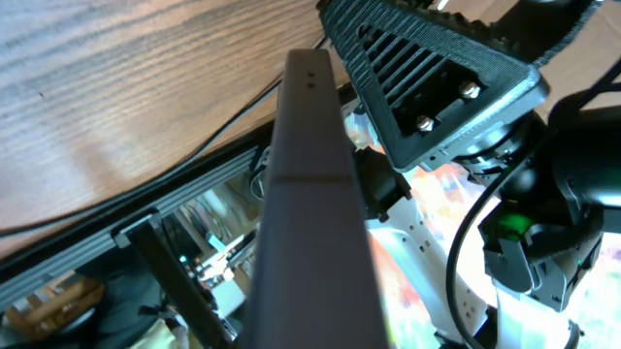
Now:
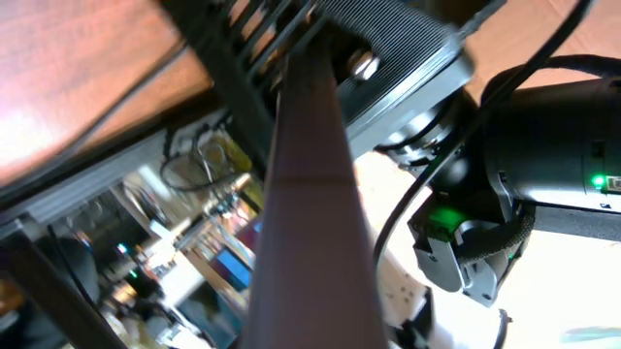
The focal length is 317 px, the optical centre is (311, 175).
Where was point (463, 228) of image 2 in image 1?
[532, 231]
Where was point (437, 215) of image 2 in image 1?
[506, 220]
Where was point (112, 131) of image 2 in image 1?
[218, 146]
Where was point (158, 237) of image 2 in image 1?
[214, 251]
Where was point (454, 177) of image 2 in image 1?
[523, 186]
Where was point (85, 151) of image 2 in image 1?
[198, 159]
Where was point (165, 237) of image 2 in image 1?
[220, 251]
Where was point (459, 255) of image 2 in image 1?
[529, 255]
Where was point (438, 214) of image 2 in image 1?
[507, 219]
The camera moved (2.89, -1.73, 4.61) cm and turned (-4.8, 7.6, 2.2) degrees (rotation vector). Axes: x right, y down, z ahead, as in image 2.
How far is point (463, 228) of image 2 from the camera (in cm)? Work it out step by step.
Match in image 1: (532, 231)
Lens distortion: small
Without the rotation = (532, 231) rotated by (4.8, -7.6, -2.2) degrees = (474, 194)
Disparity in y = 194 - 228 = -34 px
Pixels from centre = 194 - 175 = 19 px
Depth = (focal length * move down - pixels from centre * move ahead) / disparity = (317 * (-1.73) - 19 * 4.61) / (-34) = (-548.41 - 87.59) / (-34) = -636 / (-34) = 18.7 cm
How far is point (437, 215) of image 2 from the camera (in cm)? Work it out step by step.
Match in image 1: (506, 220)
Lens distortion: small
Without the rotation = (506, 220) rotated by (4.8, -7.6, -2.2) degrees = (452, 185)
Disparity in y = 185 - 215 = -30 px
Pixels from centre = 185 - 175 = 10 px
Depth = (focal length * move down - pixels from centre * move ahead) / disparity = (317 * (-1.73) - 10 * 4.61) / (-30) = (-548.41 - 46.1) / (-30) = -594.51 / (-30) = 19.8 cm
